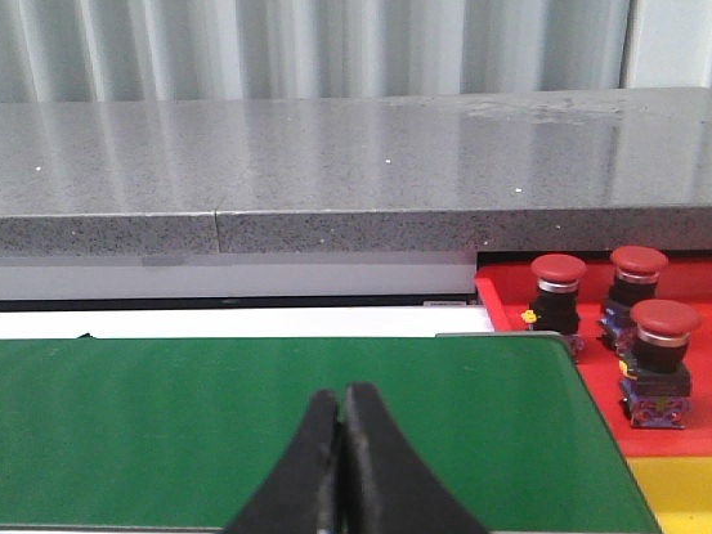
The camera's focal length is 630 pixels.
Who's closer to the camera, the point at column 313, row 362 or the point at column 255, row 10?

the point at column 313, row 362

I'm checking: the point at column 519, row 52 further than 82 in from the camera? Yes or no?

no

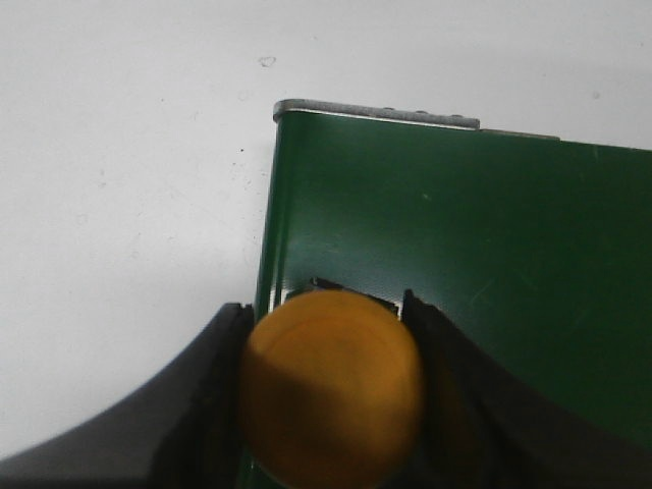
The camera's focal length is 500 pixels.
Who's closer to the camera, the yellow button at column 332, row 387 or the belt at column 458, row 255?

the yellow button

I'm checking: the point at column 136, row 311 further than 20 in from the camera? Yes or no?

no

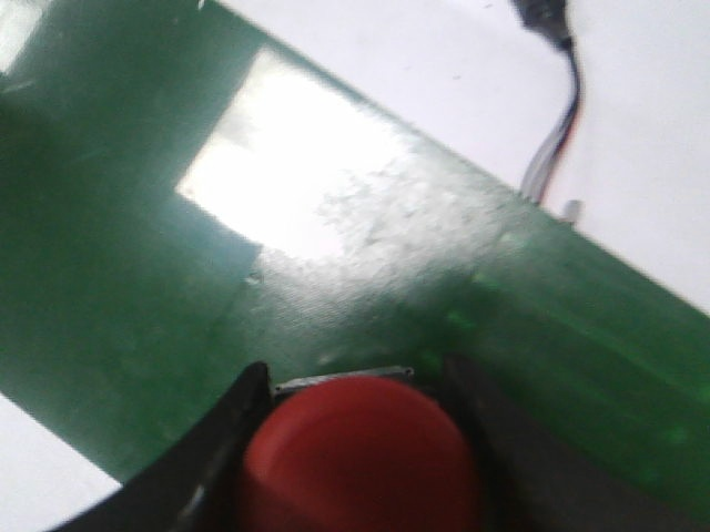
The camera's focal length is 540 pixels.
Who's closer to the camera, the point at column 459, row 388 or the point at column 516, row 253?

the point at column 459, row 388

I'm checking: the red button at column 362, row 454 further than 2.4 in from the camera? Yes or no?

yes

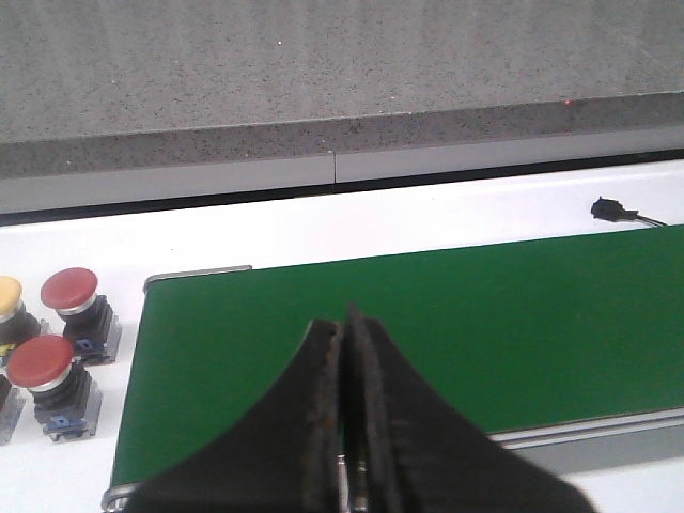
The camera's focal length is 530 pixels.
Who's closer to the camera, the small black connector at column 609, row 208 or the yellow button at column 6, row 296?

the yellow button

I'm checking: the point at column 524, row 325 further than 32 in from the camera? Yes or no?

no

